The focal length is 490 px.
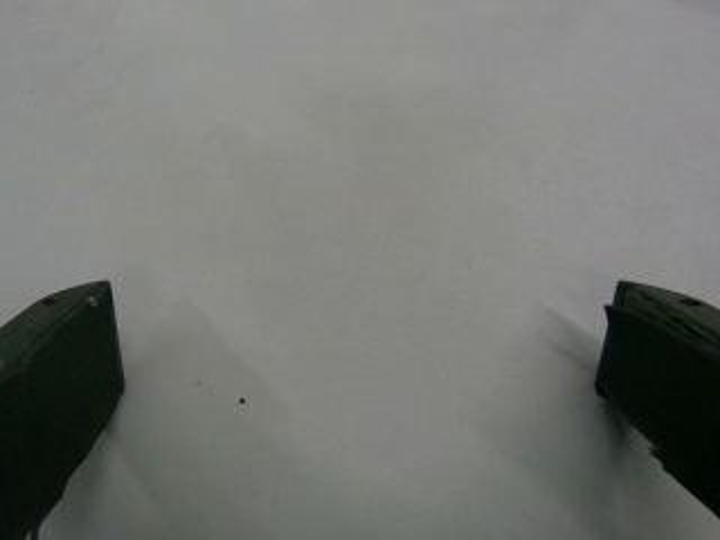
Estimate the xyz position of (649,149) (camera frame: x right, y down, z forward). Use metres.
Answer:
(0.071, -0.030, 0.127)

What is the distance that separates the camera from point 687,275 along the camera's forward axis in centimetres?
11.2

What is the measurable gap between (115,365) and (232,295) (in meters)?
0.026

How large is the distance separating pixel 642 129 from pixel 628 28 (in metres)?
0.039

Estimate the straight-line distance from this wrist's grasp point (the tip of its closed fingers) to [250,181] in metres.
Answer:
0.037

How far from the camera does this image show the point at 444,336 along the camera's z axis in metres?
0.101

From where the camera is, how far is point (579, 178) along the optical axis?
0.399 feet

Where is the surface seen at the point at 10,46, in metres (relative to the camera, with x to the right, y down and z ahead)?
(-0.100, -0.064, 0.130)

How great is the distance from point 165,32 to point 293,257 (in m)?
0.083

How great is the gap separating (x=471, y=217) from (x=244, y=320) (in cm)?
5.6

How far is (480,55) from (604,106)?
0.035 meters

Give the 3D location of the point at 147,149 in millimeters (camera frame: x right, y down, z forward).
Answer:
(-53, -30, 117)

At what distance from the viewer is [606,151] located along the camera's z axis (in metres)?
0.126

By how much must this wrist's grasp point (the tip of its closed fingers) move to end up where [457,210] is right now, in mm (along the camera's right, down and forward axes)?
(24, -20, 2)

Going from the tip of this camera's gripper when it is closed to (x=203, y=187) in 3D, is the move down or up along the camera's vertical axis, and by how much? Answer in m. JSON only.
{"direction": "up", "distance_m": 0.026}

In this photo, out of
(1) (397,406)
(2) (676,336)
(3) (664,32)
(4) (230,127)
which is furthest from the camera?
(3) (664,32)

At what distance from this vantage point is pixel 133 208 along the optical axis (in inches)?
4.30

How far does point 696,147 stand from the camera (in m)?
0.128

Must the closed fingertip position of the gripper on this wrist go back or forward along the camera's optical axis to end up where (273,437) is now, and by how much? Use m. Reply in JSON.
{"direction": "back", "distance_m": 0.023}

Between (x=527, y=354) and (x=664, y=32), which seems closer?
(x=527, y=354)

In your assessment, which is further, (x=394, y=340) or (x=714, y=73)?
(x=714, y=73)

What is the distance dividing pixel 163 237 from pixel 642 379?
0.095m

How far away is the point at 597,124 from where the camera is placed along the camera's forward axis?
0.130 metres

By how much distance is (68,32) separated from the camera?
13.4cm

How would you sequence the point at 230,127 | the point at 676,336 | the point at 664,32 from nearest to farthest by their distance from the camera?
the point at 676,336
the point at 230,127
the point at 664,32

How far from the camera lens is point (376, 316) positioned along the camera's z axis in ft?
0.335
